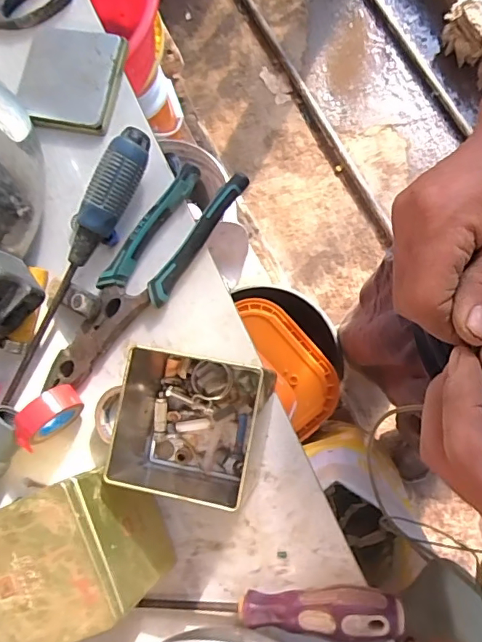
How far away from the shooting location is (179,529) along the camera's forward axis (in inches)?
14.05

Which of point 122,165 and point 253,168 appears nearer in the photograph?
point 122,165

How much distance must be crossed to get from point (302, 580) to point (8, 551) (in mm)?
193

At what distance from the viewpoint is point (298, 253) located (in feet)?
4.529

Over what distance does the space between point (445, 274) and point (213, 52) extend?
1.648 metres

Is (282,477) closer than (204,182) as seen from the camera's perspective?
Yes

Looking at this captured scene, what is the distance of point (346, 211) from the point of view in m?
1.394

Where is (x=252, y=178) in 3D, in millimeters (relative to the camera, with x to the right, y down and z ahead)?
(37, -436, 1470)

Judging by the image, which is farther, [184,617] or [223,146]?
[223,146]

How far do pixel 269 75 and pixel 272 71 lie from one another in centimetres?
2.0

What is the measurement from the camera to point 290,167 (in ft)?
4.768

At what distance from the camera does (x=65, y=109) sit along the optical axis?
0.407 m

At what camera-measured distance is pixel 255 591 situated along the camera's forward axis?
13.38 inches

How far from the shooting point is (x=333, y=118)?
1473 mm

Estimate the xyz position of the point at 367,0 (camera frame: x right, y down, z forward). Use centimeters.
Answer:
(41.0, -103.9, 155.2)

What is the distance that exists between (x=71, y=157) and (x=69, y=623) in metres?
0.342

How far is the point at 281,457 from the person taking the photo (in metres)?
0.351

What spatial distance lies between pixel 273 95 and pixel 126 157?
1309mm

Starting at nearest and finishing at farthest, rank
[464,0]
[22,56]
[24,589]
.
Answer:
[24,589] → [22,56] → [464,0]

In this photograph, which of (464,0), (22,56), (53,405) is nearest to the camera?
(53,405)

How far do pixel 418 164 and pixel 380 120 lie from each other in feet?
0.592

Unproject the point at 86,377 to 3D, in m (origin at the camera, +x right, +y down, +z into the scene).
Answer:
(-0.120, 0.044, 0.380)

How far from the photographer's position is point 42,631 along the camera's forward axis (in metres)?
0.278
